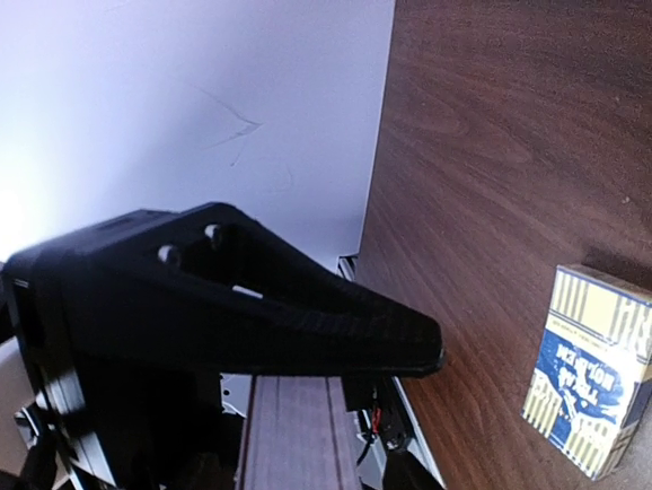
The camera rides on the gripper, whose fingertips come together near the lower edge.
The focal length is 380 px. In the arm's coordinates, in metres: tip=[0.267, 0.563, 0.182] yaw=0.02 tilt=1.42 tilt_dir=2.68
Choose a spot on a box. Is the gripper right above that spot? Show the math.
Box: at (590, 388)
Where the gripper would land: (302, 473)
Error right in the picture ≈ -0.024 m (measured parallel to the ground, though from here the point appears right of the landing spot)
Error up in the picture ≈ -0.002 m
Picture right, in the arm's axes = (cos(yaw), sin(yaw)) = (cos(0.02), sin(0.02)) = (1.000, 0.020)
Picture up, in the arm's axes = (-sin(yaw), cos(yaw)) = (-0.020, 1.000)
Move = error right × picture right + error up × picture up = -0.024 × (1.000, 0.020) + (-0.002) × (-0.020, 1.000) = (-0.024, -0.002) m
Goal = tip + move = (0.267, 0.563) + (-0.024, -0.002) = (0.243, 0.561) m
Length of the move = √((-0.024)² + (-0.002)²) = 0.024 m
Lined up (within 0.02 m)? 0.024 ≥ 0.02, so no
